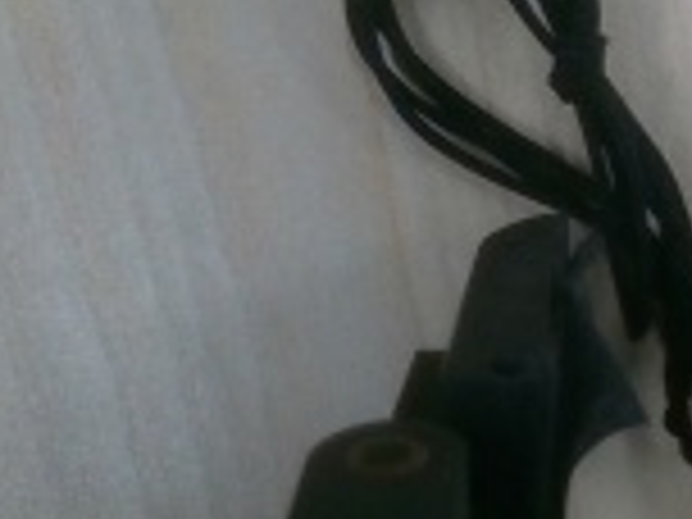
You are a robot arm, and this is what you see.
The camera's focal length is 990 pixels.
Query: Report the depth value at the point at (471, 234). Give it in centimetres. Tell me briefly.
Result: The depth is 12.0cm.
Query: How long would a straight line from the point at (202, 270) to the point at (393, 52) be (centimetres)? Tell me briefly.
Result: It's about 3.6cm.
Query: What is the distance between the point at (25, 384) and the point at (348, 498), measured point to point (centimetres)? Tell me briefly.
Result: About 8.1cm.
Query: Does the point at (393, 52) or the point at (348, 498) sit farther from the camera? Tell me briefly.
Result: the point at (393, 52)
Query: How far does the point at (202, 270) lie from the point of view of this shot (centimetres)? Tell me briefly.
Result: Estimated at 12.8cm.
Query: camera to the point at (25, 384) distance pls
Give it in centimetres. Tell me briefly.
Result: I'd say 13.7cm.
